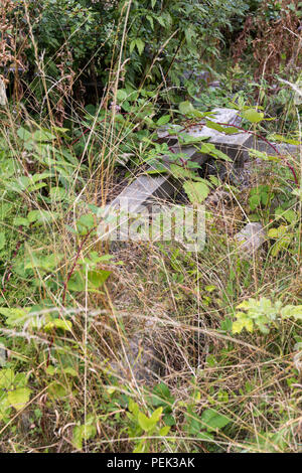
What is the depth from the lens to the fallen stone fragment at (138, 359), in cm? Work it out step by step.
Opposite edges: (110, 363), (161, 363)
Physical span parallel to the image plane: about 18.4 cm
Span in pixels = 161 - 110 = 51 px
Focal length: about 490 px
Depth = focal length * physical span / span in pixels = 490 * 18.4 / 51 = 176.8 cm
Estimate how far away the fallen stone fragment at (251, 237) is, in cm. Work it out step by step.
Opposite edges: (249, 222), (249, 256)
Physical span parallel to the image plane: about 16.1 cm
Span in pixels = 256 - 222 = 34 px
Depth = focal length * physical span / span in pixels = 490 * 16.1 / 34 = 232.0 cm
